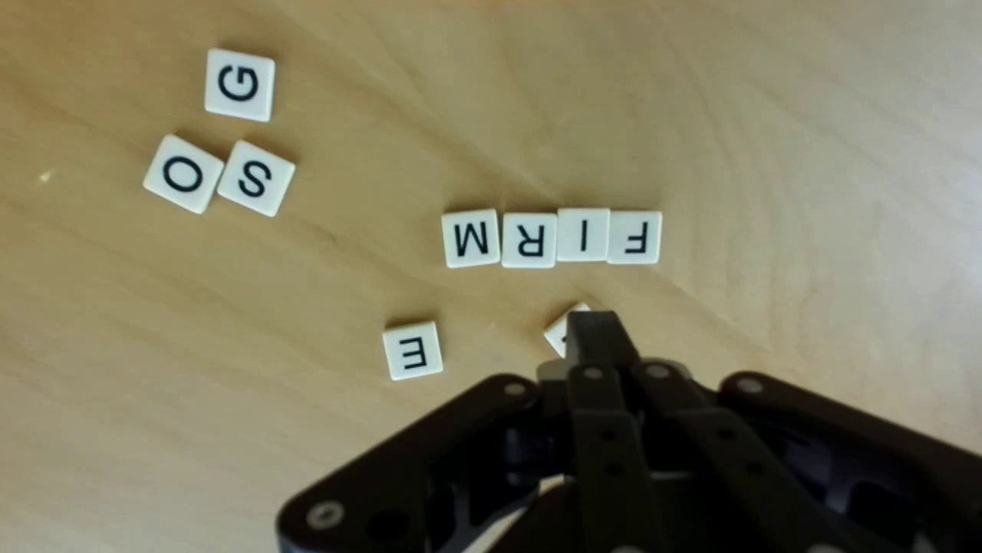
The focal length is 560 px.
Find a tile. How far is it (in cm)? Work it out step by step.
Position in the image: (186, 167)
Endpoints: (171, 200), (197, 147)
Size in the image = sqrt((197 - 171)^2 + (200 - 147)^2) = 59 px
Actual size: about 1.9 cm
Distance from the camera = focal length * actual size / size in the image = 560 * 1.9 / 59 = 18.0 cm
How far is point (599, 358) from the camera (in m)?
0.136
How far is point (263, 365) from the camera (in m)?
0.197
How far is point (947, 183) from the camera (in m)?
0.212
